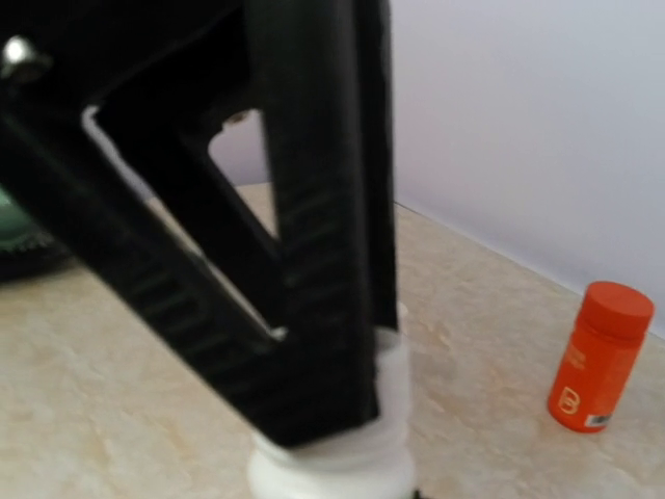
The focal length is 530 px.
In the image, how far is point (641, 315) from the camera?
0.328m

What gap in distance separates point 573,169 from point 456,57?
23.7 cm

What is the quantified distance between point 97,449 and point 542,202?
0.570 meters

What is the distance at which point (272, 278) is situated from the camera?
0.345ft

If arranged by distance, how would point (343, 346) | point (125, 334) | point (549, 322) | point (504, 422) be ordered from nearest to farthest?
point (343, 346) < point (504, 422) < point (125, 334) < point (549, 322)

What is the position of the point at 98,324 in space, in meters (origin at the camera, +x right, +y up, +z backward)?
(-0.205, -0.067, -0.450)

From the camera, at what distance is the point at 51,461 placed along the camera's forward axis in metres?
0.307

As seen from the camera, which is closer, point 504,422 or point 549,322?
point 504,422

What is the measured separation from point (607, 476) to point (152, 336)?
377mm

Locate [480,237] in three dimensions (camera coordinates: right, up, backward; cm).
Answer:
(21.9, 1.7, -74.3)

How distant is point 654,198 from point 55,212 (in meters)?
0.610

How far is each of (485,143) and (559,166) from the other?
4.68 inches

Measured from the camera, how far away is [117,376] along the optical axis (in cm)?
39.0

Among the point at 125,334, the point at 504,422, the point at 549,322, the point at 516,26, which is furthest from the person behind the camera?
the point at 516,26

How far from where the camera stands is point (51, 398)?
1.177ft

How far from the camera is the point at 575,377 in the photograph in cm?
36.3

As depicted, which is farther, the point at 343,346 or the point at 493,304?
the point at 493,304

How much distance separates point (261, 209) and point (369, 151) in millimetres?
652

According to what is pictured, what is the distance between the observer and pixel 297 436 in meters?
0.067

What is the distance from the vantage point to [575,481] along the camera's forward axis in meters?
0.328

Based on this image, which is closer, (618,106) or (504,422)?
(504,422)

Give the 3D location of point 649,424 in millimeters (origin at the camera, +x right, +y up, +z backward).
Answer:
(263, -143, -381)

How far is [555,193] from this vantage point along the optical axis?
631 millimetres
